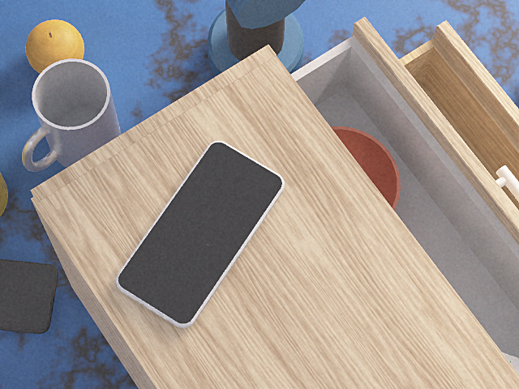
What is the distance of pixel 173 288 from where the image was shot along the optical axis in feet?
3.51

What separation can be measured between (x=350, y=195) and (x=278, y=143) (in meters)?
0.08

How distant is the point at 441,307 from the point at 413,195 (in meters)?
0.18

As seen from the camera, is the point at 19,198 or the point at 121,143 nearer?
the point at 121,143

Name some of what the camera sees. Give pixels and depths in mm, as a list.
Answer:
- phone (200, 234): 1086 mm

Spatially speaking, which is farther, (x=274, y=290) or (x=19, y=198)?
(x=19, y=198)

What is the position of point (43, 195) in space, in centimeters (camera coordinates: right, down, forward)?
(-17.8, 0.1, 110.6)

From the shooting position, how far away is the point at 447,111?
4.579ft

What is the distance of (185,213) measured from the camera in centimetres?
109.3

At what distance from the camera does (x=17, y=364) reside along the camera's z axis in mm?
1323

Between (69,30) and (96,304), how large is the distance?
381mm

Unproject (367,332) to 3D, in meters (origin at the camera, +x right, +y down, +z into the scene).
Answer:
(0.086, 0.110, 1.066)

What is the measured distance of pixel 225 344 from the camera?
1063 millimetres

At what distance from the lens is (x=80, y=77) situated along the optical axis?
4.426 ft

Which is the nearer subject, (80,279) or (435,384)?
(435,384)

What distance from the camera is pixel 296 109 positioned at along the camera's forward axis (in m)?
1.13

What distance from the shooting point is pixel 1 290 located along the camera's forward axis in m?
1.34
